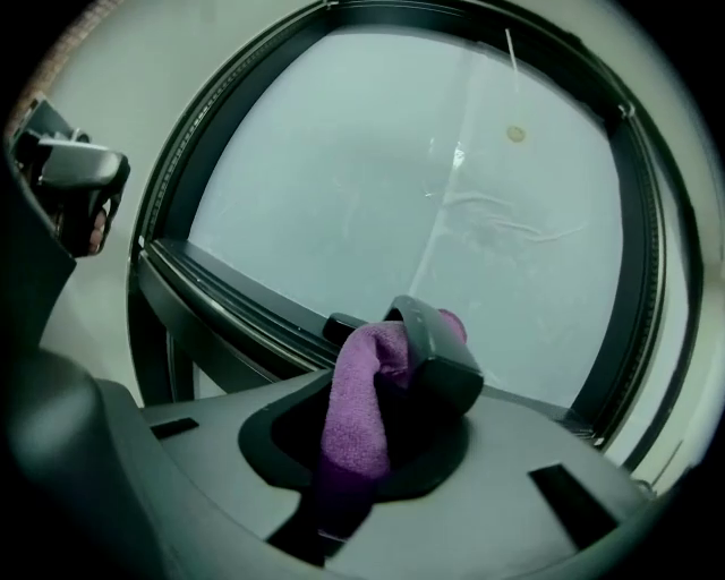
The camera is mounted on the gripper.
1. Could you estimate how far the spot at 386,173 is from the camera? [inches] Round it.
7 inches
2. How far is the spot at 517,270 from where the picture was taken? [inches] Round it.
6 inches
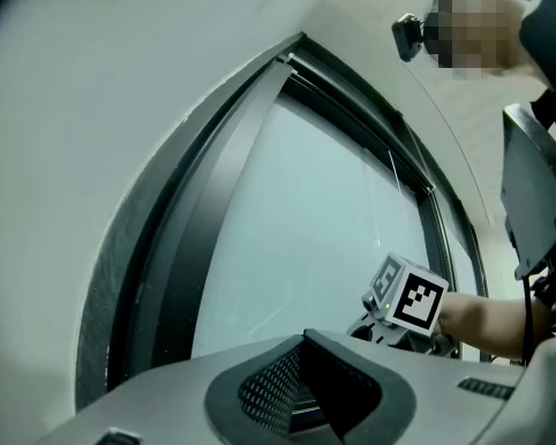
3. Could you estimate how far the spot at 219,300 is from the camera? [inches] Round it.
8 inches
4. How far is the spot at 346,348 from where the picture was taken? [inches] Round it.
3 inches
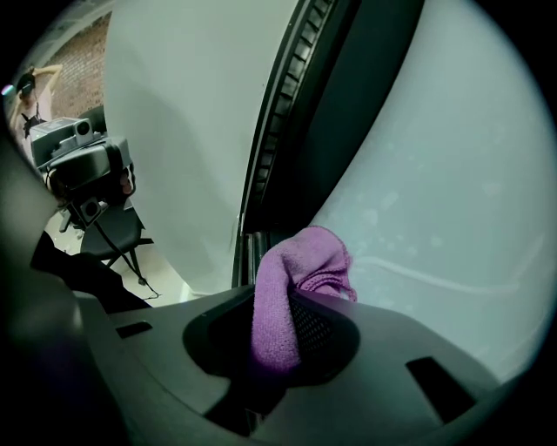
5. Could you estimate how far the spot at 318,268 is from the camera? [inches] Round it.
4 inches
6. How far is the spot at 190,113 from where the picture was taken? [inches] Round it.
6 inches
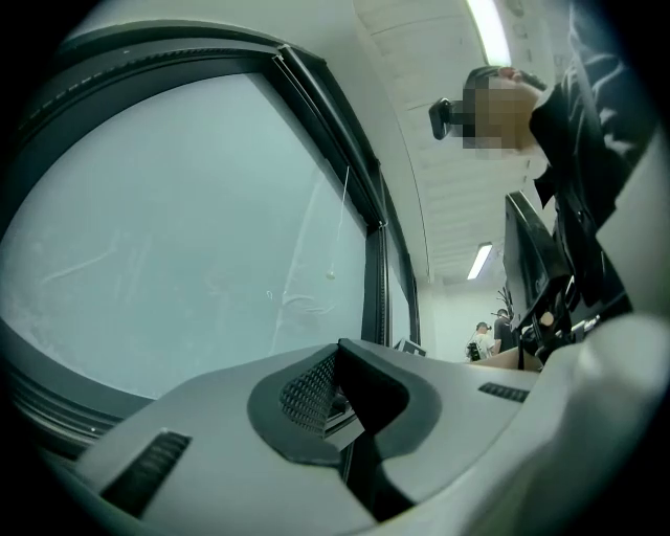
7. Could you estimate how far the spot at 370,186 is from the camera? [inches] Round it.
24 inches
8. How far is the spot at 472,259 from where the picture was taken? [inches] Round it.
100 inches
